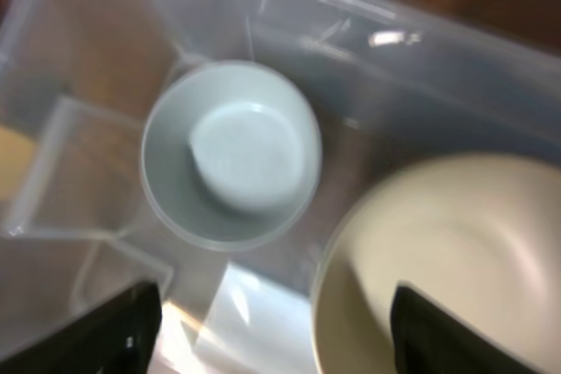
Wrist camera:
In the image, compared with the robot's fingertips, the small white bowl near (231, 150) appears higher.
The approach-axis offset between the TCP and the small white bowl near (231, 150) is 19.3 cm.
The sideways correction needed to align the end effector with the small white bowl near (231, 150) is 3.4 cm to the left.
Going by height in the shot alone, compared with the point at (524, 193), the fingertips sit lower.
